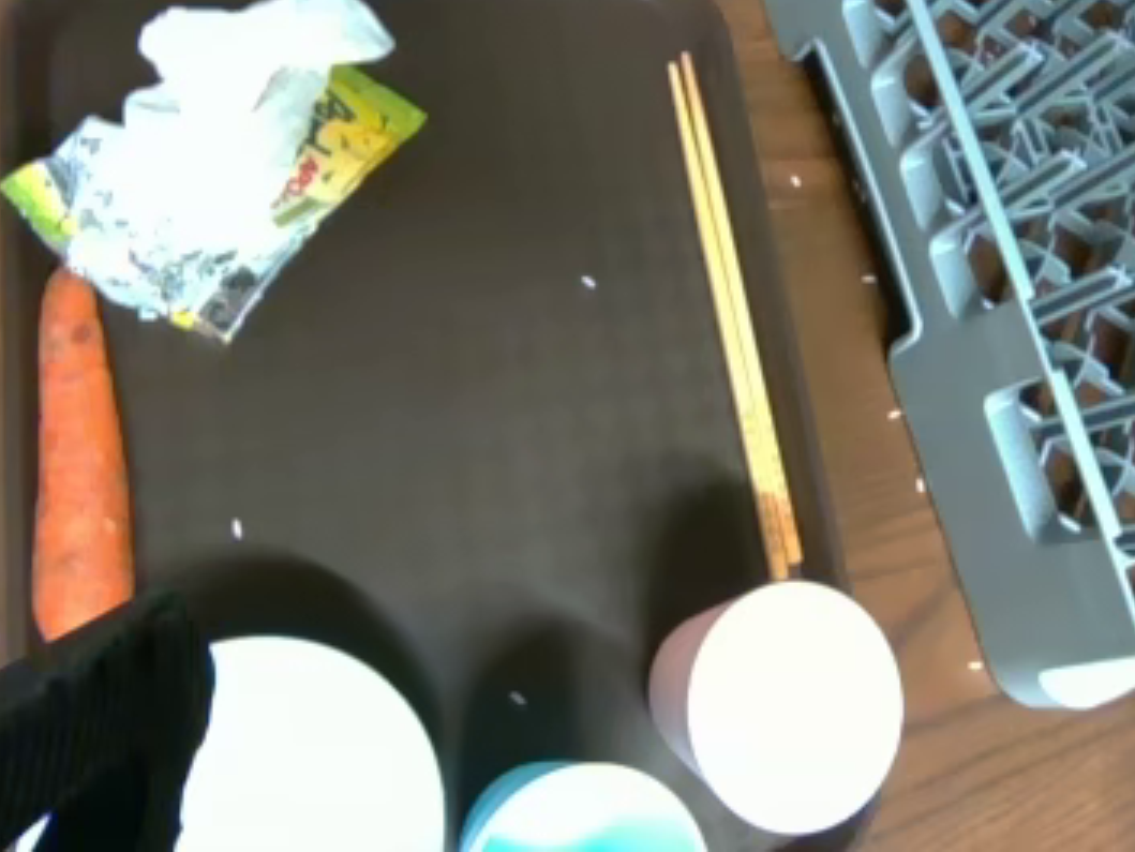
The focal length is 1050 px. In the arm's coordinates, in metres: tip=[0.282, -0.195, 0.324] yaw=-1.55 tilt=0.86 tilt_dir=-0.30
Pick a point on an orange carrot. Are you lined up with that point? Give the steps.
Orange carrot: pixel (81, 580)
Going straight down, the gripper lands at: (396, 647)
Gap right in the picture ≈ -0.104 m
Gap up in the picture ≈ 0.018 m
Picture right, in the arm's axes = (cos(yaw), sin(yaw)) = (cos(-1.55), sin(-1.55)) = (0.021, -1.000)
Picture up, in the arm's axes = (-sin(yaw), cos(yaw)) = (1.000, 0.021)
Move = gap right × picture right + gap up × picture up = -0.104 × (0.021, -1.000) + 0.018 × (1.000, 0.021) = (0.016, 0.104) m
New position = tip + move = (0.282, -0.195) + (0.016, 0.104) = (0.298, -0.091) m
Length of the move = √(0.016² + 0.104²) = 0.105 m
Lined up (within 0.02 m)? 0.105 ≥ 0.02, so no
